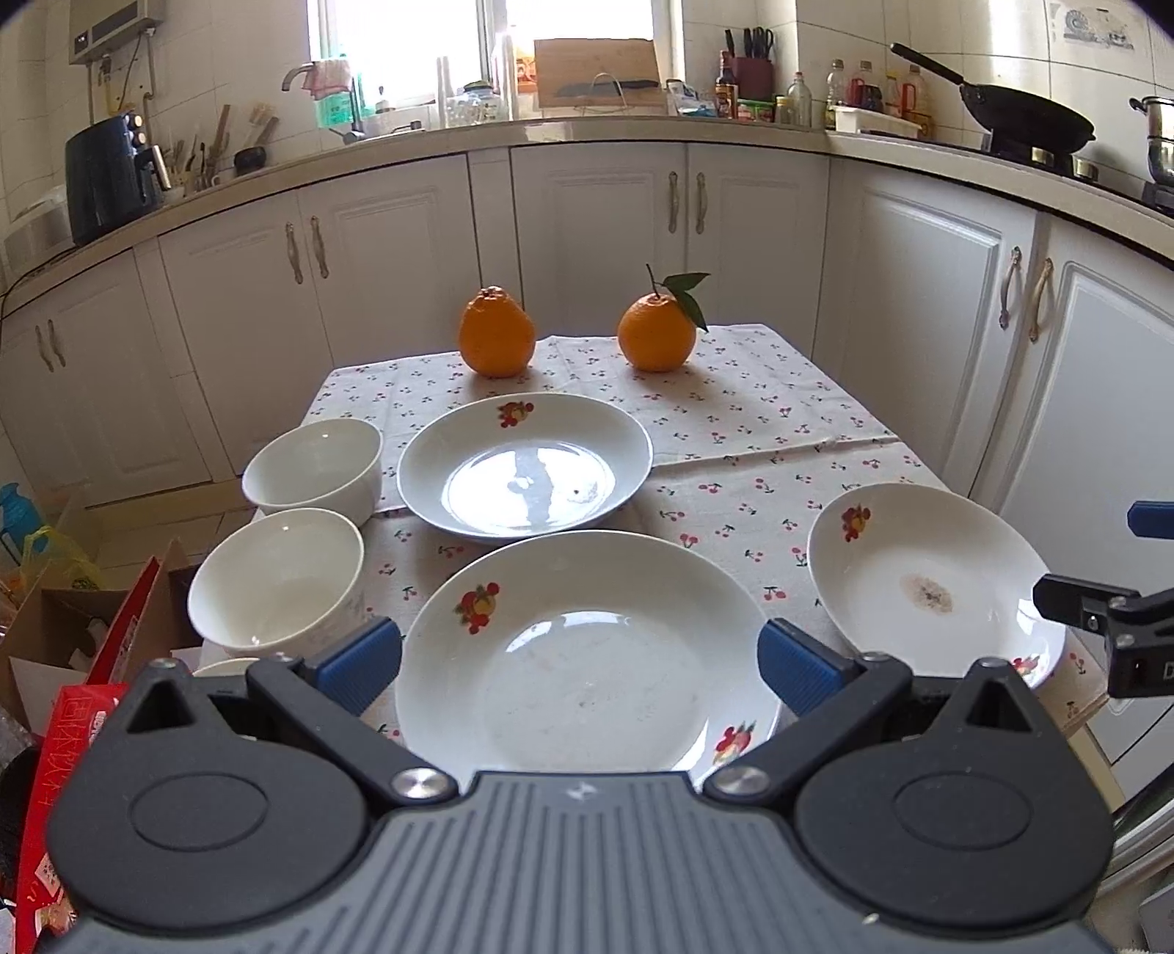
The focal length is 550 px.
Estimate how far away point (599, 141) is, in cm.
98.4
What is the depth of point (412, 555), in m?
0.358
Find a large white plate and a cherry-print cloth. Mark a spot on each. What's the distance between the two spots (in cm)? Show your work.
Large white plate: at (519, 465), depth ≈ 43.6 cm
Cherry-print cloth: at (756, 439), depth ≈ 46.0 cm
Gap across the image ≈ 20.3 cm
Depth gap = 46.0 - 43.6 = 2.4 cm
Distance = √(gap across the image² + depth gap²) = √(20.3² + 2.4²) = 20.4 cm
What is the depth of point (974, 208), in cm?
67.3
